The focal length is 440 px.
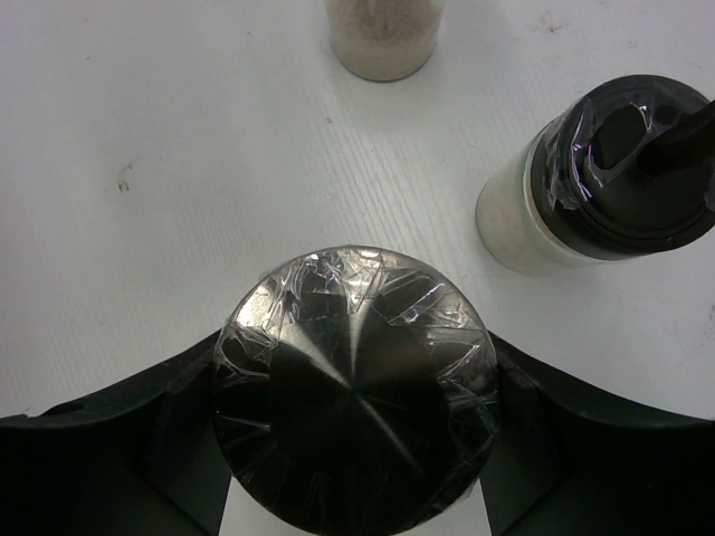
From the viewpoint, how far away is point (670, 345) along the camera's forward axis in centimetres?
24.7

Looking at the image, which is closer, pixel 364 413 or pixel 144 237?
pixel 364 413

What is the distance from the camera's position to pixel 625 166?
14.2 centimetres

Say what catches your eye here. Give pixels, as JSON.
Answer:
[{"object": "silver-lidded clear jar", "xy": [358, 391]}]

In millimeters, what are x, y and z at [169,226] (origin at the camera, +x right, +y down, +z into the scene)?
(-109, -24, 259)

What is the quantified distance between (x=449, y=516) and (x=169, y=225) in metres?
0.232

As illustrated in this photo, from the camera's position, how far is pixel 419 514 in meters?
0.102

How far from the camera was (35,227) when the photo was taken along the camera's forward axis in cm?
26.2

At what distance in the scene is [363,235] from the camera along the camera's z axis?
0.839 ft

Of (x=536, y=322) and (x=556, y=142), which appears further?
(x=536, y=322)

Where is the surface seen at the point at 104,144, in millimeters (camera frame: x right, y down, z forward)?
(-151, -74, 264)

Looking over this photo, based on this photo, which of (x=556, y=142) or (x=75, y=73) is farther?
(x=75, y=73)

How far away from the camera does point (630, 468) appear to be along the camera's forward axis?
54 mm

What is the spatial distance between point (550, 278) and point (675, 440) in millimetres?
220

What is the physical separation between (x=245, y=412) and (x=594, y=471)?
0.070 m

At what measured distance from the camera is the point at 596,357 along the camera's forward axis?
247mm

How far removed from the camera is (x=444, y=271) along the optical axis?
0.830 feet

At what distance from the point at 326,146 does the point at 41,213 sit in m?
0.176
